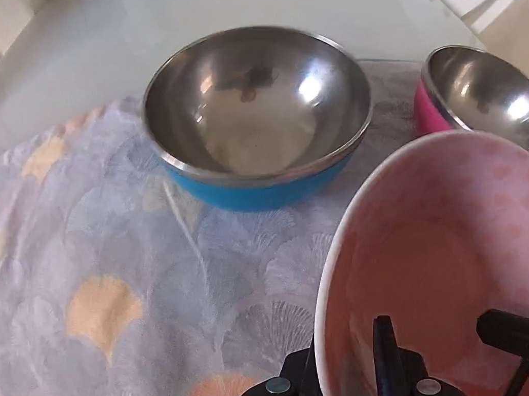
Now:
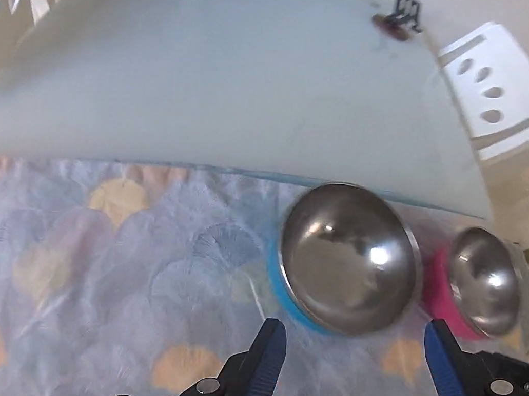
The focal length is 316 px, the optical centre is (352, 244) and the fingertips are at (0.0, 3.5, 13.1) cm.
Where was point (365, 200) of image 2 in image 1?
[263, 36]
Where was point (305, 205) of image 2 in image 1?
[170, 75]
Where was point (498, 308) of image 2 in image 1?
out of view
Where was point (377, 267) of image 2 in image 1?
[312, 104]
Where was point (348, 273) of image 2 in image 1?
[275, 128]
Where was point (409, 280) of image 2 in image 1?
[353, 93]
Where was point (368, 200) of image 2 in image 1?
[267, 35]
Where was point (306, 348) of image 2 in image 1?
[243, 251]
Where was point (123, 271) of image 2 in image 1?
[43, 220]
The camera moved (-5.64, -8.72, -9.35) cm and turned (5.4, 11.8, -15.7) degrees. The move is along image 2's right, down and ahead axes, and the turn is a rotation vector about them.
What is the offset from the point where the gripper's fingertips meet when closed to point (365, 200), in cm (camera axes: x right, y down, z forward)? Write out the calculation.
In image 1: (263, 36)
Lens distortion: too large to triangulate
Depth ≈ 25.2 cm
Right of the camera = (x - centre x) * depth / focal length = (365 - 352) * 25.2 / 316 = 1.0 cm
Down from the camera = (y - centre y) * depth / focal length = (200 - 244) * 25.2 / 316 = -3.5 cm
Offset = (right, down, depth) - fingertips = (1.0, -3.5, 25.2) - (0.0, 3.5, 13.1) = (1.0, -7.0, 12.1) cm
Between the fingers? no
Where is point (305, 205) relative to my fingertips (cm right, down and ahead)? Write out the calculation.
In image 1: (170, 75)
Lens distortion: too large to triangulate
Depth ≈ 22.3 cm
Right of the camera = (x - centre x) * depth / focal length = (305 - 352) * 22.3 / 316 = -3.3 cm
Down from the camera = (y - centre y) * depth / focal length = (205 - 244) * 22.3 / 316 = -2.8 cm
Offset = (right, down, depth) - fingertips = (-3.3, -2.8, 22.3) - (0.0, 3.5, 13.1) = (-3.3, -6.3, 9.2) cm
Between the fingers? no
